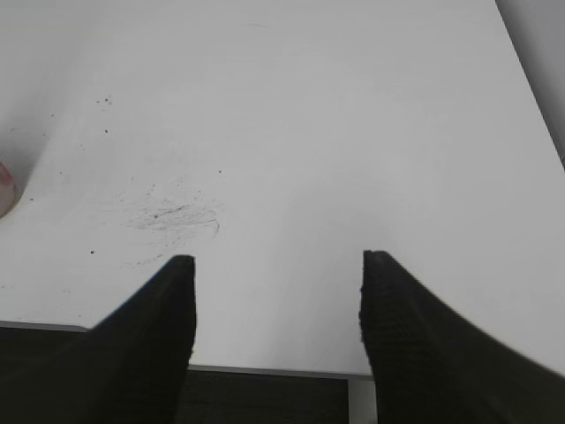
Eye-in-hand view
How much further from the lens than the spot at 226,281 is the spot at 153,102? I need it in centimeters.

12.7

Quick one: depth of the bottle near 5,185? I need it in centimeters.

39.7

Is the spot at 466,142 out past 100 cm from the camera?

Nope.

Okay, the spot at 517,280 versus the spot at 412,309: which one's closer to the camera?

spot at 412,309

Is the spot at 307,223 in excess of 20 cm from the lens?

Yep.

